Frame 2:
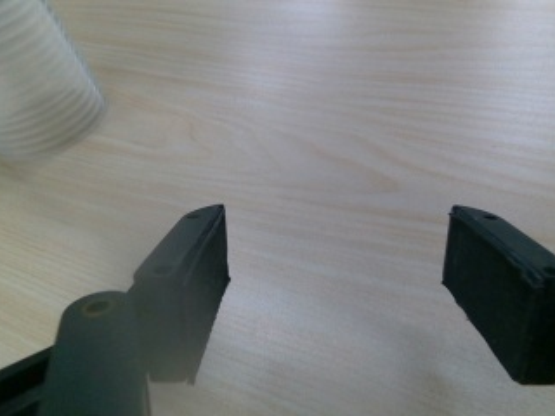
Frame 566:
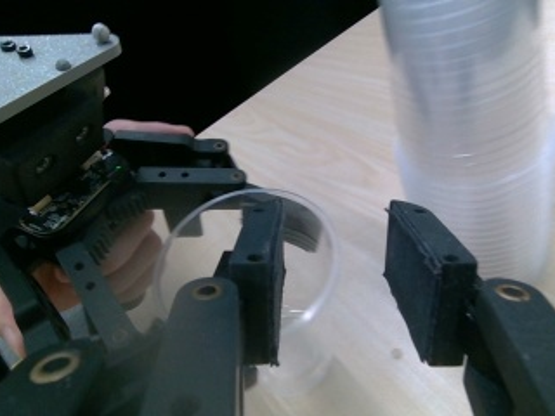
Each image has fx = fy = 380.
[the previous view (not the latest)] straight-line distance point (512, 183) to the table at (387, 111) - 2.8 inches
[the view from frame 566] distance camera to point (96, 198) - 6.4 inches
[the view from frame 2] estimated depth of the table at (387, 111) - 7.7 inches
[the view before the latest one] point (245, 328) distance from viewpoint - 5.4 inches
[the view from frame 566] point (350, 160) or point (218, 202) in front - point (218, 202)
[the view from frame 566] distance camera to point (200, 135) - 20.8 inches
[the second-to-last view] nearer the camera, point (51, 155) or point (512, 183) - point (512, 183)
